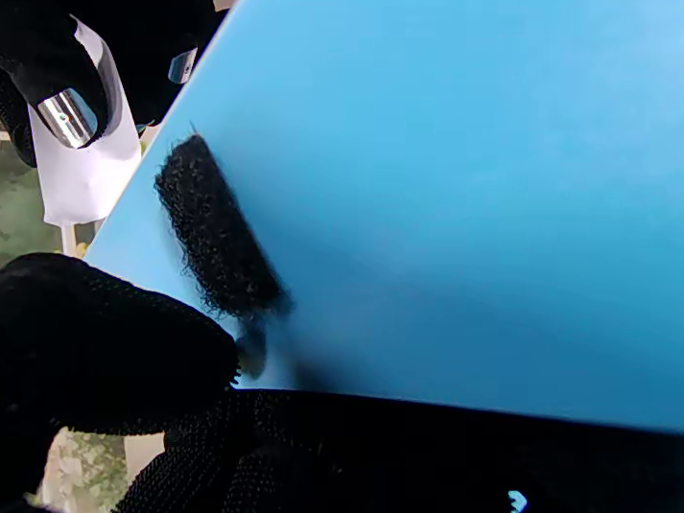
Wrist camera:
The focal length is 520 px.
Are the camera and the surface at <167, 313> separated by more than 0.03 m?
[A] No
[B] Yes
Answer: B
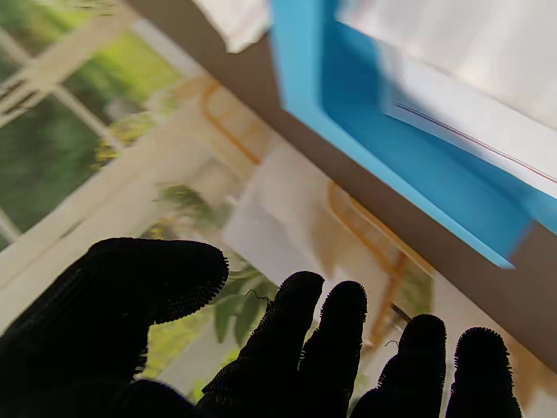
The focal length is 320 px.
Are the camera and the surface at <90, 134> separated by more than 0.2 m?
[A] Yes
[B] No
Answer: A
